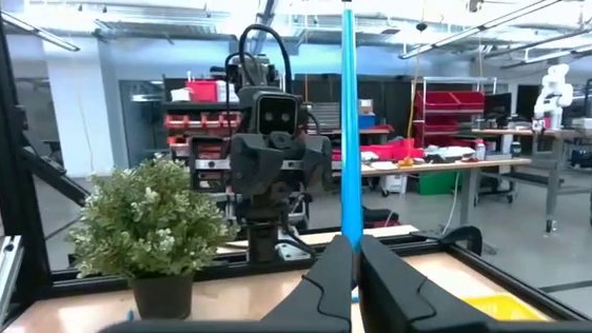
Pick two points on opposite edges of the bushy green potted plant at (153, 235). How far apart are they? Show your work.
True size ≈ 16.0 cm
Opposite edges: (88, 198), (206, 266)
Apparent size = sqrt((206 - 88)^2 + (266 - 198)^2) = 136 px
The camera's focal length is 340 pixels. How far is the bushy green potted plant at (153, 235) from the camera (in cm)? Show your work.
Distance = focal length * true size / apparent size = 340 * 16.0 / 136 = 40.0 cm
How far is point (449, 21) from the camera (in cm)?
480.1
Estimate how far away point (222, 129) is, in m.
2.15
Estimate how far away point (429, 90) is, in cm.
511.7
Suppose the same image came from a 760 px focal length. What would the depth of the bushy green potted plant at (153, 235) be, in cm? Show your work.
Distance = focal length * true size / apparent size = 760 * 16.0 / 136 = 89.4 cm
